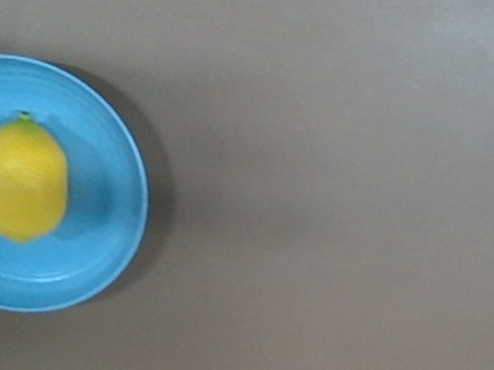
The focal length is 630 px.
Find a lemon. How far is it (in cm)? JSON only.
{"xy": [22, 176], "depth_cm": 43.0}
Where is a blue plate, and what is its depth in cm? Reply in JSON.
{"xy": [101, 240], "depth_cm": 49.3}
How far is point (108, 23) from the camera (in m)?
0.462
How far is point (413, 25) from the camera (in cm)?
46.9
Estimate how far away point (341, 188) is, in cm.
50.2
